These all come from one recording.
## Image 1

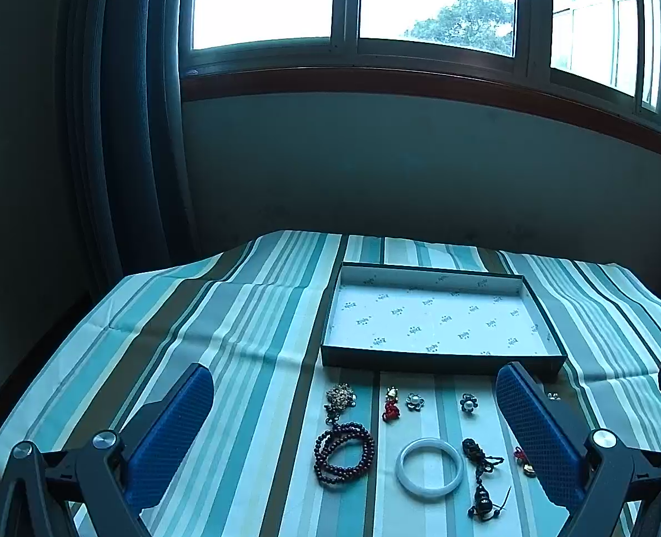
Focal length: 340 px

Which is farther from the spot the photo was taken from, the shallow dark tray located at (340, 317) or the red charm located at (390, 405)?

The shallow dark tray.

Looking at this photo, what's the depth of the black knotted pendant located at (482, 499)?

9.5 inches.

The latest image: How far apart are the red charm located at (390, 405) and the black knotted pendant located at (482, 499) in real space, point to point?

5.9 inches.

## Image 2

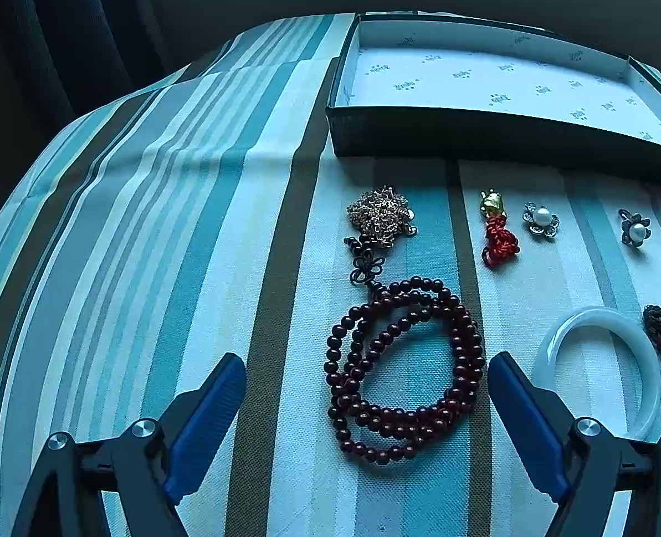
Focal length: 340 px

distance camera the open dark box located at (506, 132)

6.4 inches.

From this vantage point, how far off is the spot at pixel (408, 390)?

4.8 inches.

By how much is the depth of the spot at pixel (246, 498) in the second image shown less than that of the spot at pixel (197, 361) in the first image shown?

12.4 inches.

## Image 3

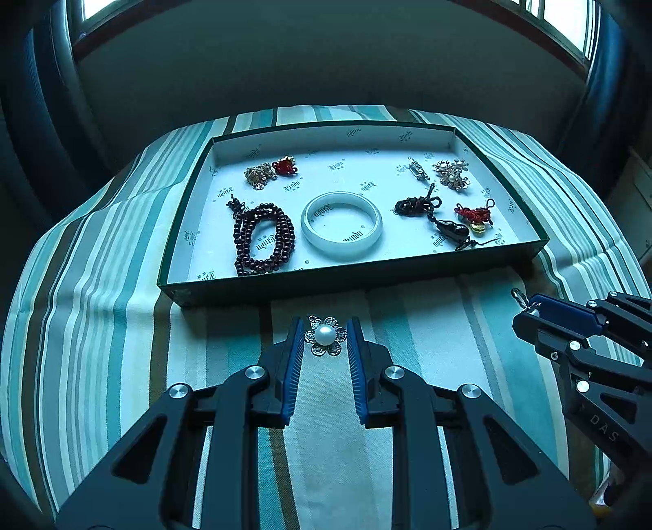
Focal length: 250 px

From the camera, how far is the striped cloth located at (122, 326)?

6.2 inches.

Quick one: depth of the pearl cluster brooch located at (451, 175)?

9.8 inches.

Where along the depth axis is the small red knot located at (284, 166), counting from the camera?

10.1 inches.

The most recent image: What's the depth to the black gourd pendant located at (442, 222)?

8.1 inches.

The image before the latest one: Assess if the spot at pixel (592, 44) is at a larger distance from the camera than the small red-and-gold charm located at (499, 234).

Yes.

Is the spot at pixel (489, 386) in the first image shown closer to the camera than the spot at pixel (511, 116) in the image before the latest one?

No.

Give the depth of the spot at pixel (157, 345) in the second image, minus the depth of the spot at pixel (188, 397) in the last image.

3.5 inches.

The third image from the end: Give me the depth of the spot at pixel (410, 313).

20.2 inches.

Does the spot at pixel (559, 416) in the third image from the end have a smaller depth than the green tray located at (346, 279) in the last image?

Yes.

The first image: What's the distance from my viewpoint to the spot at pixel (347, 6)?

30.5 inches.

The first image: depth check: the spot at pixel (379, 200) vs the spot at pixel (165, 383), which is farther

The spot at pixel (379, 200).

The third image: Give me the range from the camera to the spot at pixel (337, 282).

6.5 inches.

